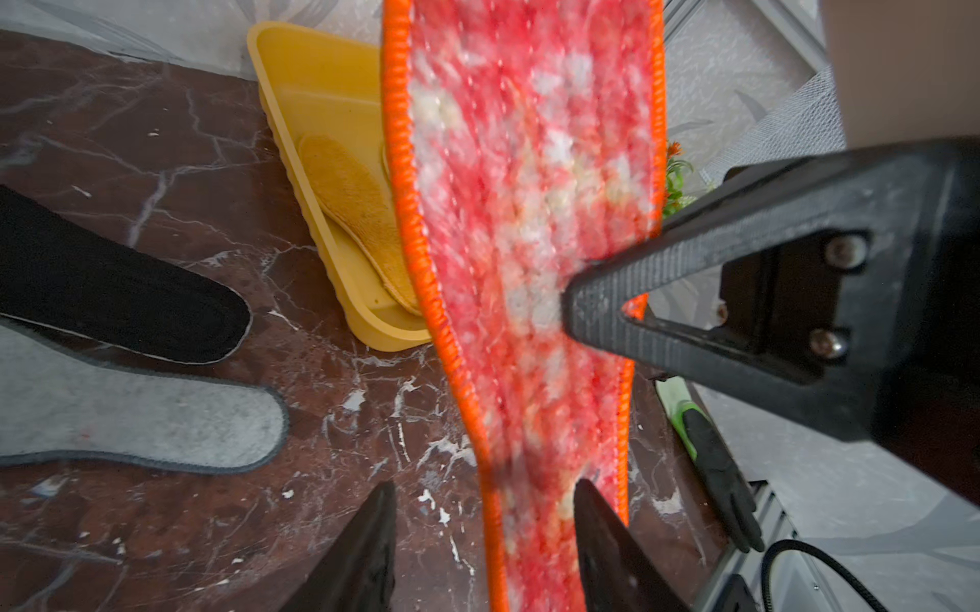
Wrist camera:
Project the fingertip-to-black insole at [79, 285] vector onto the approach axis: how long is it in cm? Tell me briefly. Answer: 15.3 centimetres in the pointing direction.
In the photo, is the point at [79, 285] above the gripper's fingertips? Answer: Yes.
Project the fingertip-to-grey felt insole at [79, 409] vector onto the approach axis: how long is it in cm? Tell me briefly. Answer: 10.0 centimetres in the pointing direction.
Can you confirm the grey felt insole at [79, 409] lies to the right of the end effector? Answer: No.
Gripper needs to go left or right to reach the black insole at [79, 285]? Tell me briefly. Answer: Confirmed: left.
